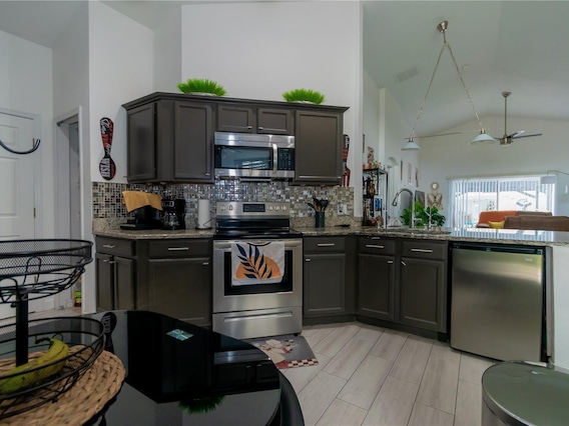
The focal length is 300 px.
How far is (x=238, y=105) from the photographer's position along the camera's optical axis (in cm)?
300

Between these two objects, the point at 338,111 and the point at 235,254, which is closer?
the point at 235,254

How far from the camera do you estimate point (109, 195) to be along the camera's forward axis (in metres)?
3.16

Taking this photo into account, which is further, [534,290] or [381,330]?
[381,330]

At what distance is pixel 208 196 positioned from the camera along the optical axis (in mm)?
3321

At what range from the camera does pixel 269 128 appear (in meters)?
3.06

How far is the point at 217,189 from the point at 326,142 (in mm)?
1306

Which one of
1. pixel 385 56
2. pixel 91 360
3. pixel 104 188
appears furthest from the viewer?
pixel 385 56

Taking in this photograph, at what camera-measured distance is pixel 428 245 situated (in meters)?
2.53

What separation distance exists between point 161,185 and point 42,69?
6.38 ft

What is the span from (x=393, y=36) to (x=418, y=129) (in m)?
5.29

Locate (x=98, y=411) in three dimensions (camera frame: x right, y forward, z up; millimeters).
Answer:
(-335, 537, -359)

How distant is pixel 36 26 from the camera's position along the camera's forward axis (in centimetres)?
315

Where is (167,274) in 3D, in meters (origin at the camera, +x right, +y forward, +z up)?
(-0.99, 2.52, -0.52)

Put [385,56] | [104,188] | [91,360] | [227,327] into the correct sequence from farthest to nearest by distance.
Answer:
[385,56]
[104,188]
[227,327]
[91,360]

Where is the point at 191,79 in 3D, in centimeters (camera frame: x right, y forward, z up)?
(-99, 317, 143)

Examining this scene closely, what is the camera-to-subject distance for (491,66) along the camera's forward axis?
5.16 meters

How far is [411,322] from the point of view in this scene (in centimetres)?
264

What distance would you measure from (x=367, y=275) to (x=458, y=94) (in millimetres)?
5627

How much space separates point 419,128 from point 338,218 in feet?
21.7

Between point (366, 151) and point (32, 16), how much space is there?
14.2 ft

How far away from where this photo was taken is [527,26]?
3916mm

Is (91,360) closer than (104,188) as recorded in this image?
Yes
